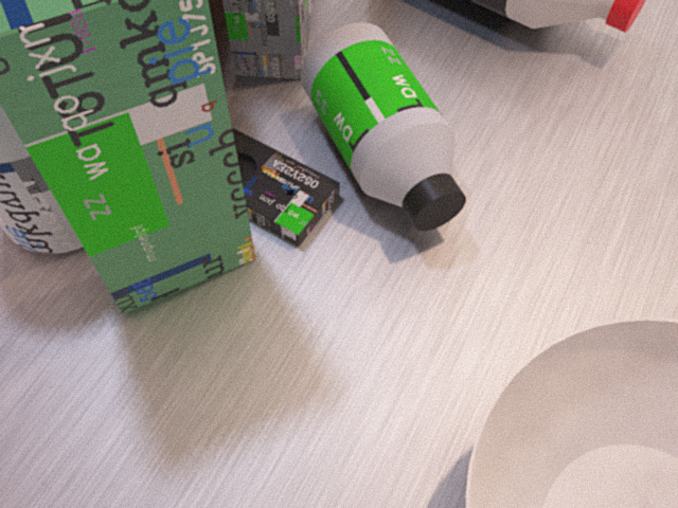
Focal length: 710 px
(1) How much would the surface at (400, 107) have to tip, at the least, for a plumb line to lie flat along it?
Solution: 89 deg.
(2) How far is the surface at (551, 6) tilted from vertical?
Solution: 1 deg.
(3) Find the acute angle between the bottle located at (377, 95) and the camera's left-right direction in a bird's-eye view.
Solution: 65 deg.
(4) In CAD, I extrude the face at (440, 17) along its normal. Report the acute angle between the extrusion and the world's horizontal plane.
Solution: 90 deg.
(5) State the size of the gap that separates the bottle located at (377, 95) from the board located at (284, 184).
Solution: 0.9 centimetres.
